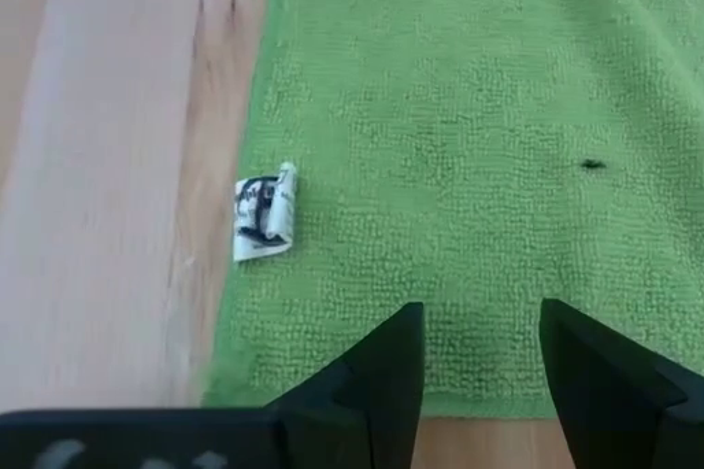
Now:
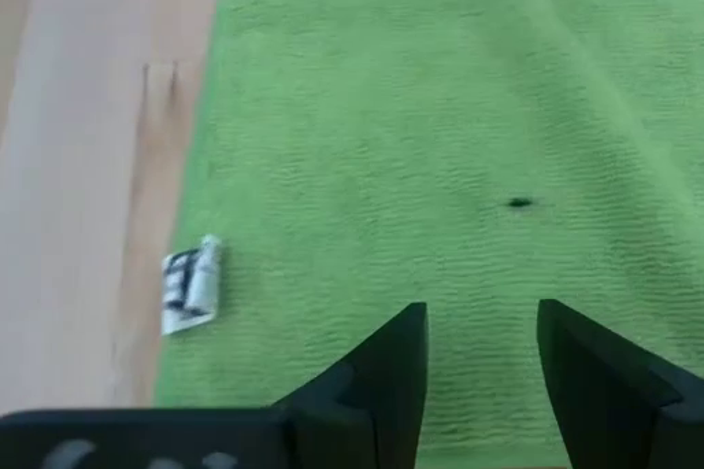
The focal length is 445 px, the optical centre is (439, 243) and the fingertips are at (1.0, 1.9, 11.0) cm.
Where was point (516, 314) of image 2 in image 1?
[590, 270]
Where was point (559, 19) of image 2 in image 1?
out of view
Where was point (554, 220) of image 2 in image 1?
[624, 184]
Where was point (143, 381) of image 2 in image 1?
[208, 309]
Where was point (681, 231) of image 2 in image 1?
out of view
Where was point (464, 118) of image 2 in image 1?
[539, 74]
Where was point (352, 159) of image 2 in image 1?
[427, 104]
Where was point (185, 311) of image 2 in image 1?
[261, 239]
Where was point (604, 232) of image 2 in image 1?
[670, 200]
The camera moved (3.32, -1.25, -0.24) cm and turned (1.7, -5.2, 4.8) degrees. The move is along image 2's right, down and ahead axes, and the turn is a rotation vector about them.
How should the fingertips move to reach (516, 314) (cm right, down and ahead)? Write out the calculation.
Match in image 1: (590, 270)
Lens distortion: small
Without the rotation = (590, 270) rotated by (-1.7, 5.2, -4.8) degrees = (639, 270)
Disparity in x = 639 - 516 = 123 px
Pixels from centre = 639 - 439 = 200 px
Depth = (focal length * move right - pixels from centre * move ahead) / disparity = (445 * 3.32 - 200 * (-0.24)) / 123 = (1477.4 - (-48)) / 123 = 1525.4 / 123 = 12.4 cm
Right of the camera = (x - centre x) * depth / focal length = (516 - 439) * 12.4 / 445 = 2.1 cm
Down from the camera = (y - centre y) * depth / focal length = (314 - 243) * 12.4 / 445 = 2.0 cm
From the fingertips = (right, down, depth) - fingertips = (2.1, 2.0, 12.4) - (1.0, 1.9, 11.0) = (1.1, 0.1, 1.4) cm
Would closing now pinch that exact spot? maybe
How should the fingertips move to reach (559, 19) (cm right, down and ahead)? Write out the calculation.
Match in image 1: out of view, so can't triangulate
Depth by eye: about 15.7 cm
Right of the camera = (x - centre x) * depth / focal length = (559 - 439) * 15.7 / 445 = 4.2 cm
Down from the camera = (y - centre y) * depth / focal length = (19 - 243) * 15.7 / 445 = -7.9 cm
From the fingertips = (right, down, depth) - fingertips = (4.2, -7.9, 15.7) - (1.0, 1.9, 11.0) = (3.2, -9.8, 4.7) cm
Would closing now pinch that exact spot? no
